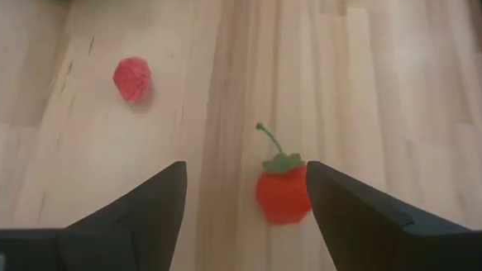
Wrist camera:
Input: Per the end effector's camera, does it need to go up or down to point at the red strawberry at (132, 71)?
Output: Up.
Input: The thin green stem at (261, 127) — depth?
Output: Approx. 8.1 inches.
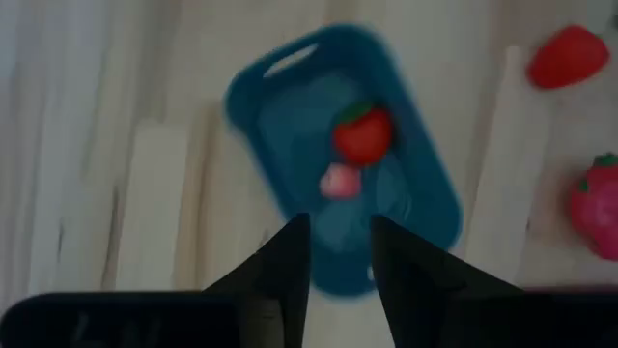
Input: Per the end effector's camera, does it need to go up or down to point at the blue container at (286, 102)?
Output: Up.
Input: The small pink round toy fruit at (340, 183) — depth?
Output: Approx. 8.8 inches.
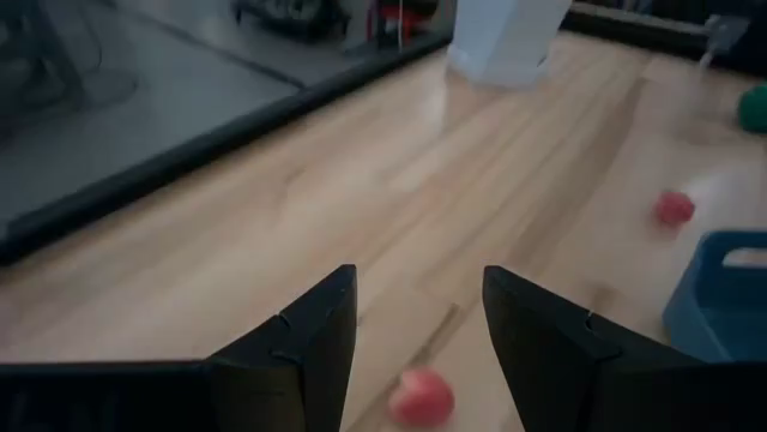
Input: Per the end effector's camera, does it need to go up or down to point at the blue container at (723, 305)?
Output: Down.
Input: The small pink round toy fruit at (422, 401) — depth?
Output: Approx. 7.1 inches.
